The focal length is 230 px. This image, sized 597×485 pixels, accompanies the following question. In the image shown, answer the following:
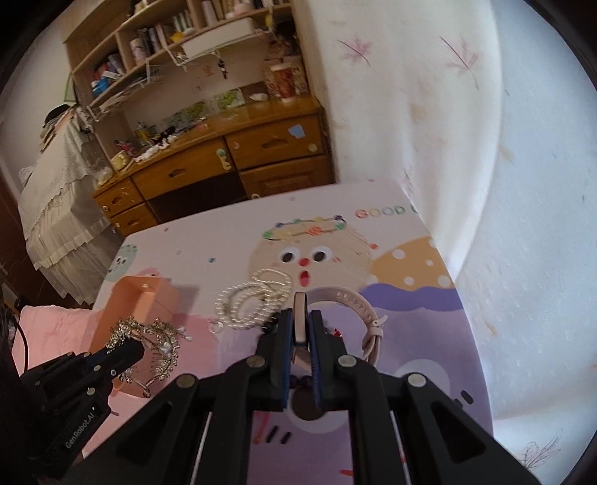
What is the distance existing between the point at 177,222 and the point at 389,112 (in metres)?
0.487

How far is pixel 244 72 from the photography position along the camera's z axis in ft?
2.889

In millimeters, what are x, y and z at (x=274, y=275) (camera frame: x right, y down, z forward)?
(-34, 24, 306)

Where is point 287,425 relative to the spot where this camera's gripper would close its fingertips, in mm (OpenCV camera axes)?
(-13, 129, 51)

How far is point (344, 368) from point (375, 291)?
19.9 centimetres

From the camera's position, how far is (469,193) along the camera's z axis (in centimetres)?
17.7

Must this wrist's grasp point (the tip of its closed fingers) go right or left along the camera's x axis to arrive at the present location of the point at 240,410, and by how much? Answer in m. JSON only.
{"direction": "left", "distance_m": 0.018}

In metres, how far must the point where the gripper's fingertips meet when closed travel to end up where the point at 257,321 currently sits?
0.151

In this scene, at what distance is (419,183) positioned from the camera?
11.35 inches

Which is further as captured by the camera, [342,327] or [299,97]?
[299,97]

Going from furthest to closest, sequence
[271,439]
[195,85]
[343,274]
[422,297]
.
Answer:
[195,85]
[343,274]
[422,297]
[271,439]

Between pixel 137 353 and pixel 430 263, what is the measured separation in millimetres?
333

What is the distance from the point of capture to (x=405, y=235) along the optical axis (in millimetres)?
303

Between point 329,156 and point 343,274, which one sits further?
point 329,156

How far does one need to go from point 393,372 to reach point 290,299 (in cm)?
14.9

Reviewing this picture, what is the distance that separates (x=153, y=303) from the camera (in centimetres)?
25.7

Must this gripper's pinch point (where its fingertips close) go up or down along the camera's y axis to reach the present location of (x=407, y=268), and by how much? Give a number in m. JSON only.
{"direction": "up", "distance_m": 0.022}

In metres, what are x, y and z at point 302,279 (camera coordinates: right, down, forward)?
(0.004, 0.029, 0.292)

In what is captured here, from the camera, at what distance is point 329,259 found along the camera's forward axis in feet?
0.999

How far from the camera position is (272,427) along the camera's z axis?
0.591ft

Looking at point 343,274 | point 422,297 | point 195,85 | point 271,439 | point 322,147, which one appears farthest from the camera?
point 195,85

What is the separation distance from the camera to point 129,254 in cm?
43.0

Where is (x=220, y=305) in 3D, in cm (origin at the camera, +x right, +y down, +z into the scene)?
(-10.6, 6.5, 29.0)

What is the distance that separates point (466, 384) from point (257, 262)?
31.1 centimetres

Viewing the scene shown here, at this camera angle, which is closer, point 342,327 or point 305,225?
point 342,327

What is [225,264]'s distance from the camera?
1.112 feet

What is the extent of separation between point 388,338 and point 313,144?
70.2cm
